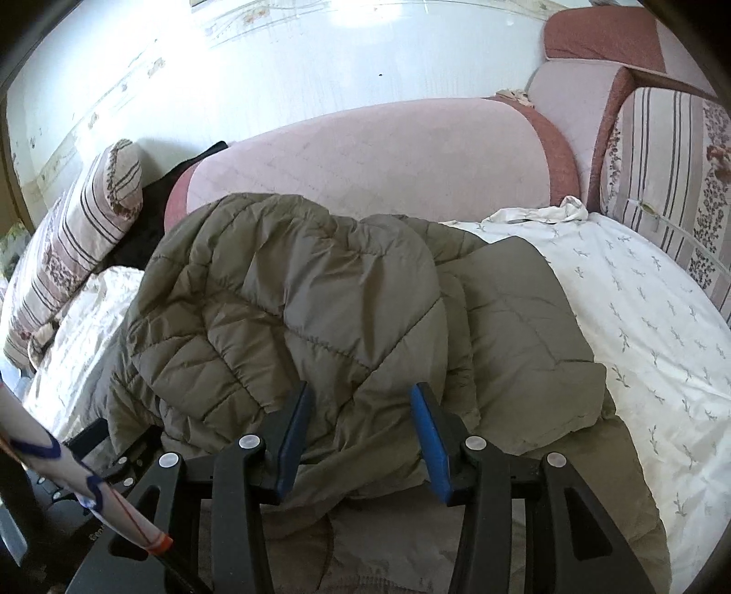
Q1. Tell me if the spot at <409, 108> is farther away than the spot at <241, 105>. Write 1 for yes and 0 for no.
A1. 0

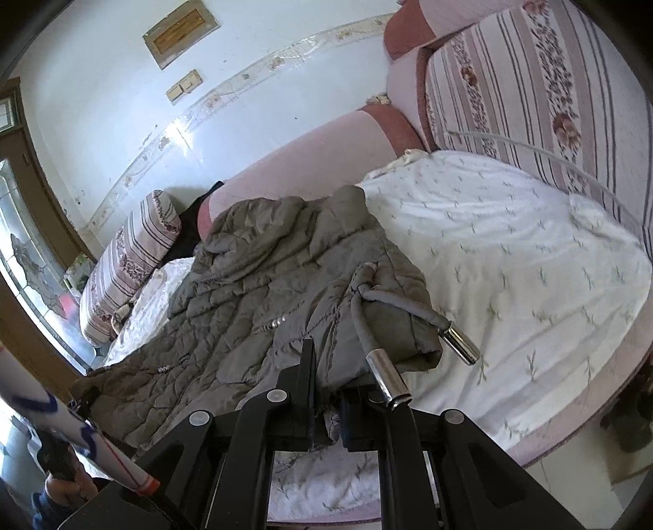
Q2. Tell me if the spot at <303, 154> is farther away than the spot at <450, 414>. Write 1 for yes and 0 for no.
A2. 1

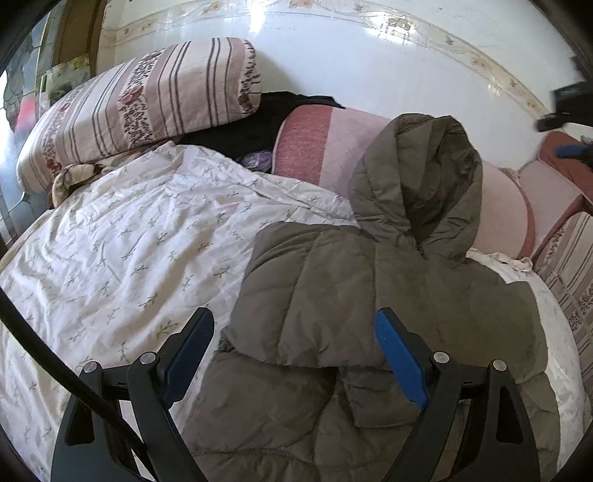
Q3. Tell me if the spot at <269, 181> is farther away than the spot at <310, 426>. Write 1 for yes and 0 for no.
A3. 1

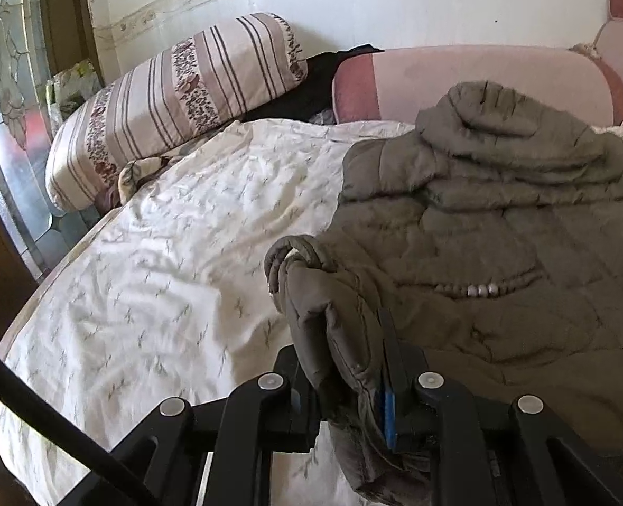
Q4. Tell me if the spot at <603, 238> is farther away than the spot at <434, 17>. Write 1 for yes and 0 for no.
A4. 0

